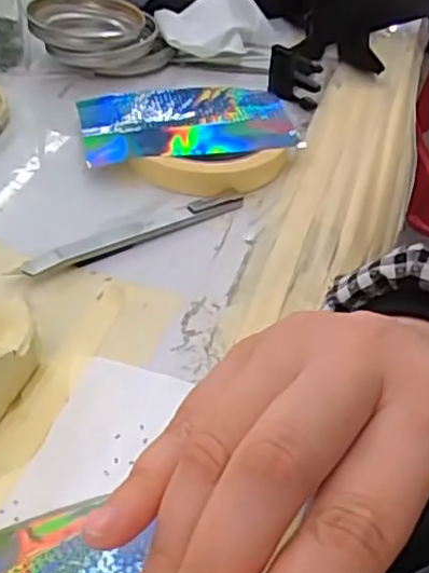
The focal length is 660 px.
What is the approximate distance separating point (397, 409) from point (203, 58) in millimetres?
401

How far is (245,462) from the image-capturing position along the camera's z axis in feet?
0.435

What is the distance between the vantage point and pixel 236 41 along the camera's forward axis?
0.494m

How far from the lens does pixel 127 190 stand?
0.378 metres

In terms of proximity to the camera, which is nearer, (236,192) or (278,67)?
(236,192)

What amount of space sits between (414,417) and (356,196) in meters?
0.248

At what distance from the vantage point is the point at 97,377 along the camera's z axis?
27.4 centimetres

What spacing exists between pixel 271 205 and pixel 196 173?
44 millimetres

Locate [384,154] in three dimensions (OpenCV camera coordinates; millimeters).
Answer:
(101, -77, 417)

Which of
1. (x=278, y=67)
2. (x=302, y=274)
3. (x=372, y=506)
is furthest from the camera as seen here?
(x=278, y=67)

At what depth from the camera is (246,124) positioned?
0.417 meters

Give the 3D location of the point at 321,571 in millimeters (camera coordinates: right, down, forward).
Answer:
(22, 57, 128)

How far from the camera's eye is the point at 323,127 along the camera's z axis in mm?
432

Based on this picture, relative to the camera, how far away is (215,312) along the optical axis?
31.1 centimetres

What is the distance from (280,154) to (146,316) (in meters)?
0.140

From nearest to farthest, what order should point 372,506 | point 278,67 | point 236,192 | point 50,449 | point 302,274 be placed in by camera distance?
point 372,506, point 50,449, point 302,274, point 236,192, point 278,67

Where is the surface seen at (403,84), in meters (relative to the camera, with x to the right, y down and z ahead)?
(0.130, -0.136, 0.487)

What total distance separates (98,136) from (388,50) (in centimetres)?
27.1

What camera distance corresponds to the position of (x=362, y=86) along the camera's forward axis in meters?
0.489

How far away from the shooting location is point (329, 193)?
1.229 ft

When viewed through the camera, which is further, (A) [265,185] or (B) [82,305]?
(A) [265,185]

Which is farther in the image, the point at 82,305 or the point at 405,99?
the point at 405,99

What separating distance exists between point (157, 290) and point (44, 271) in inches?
2.14
